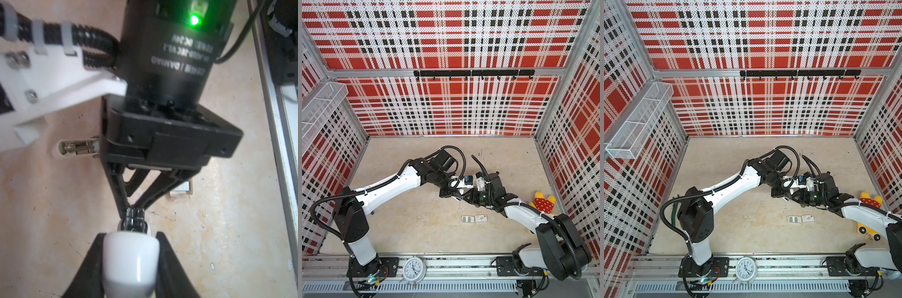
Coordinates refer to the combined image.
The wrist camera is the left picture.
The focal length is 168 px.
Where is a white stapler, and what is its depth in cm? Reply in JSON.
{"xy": [130, 263], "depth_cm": 6.5}
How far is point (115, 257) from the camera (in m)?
0.067
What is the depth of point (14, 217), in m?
0.259
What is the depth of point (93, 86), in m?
0.083
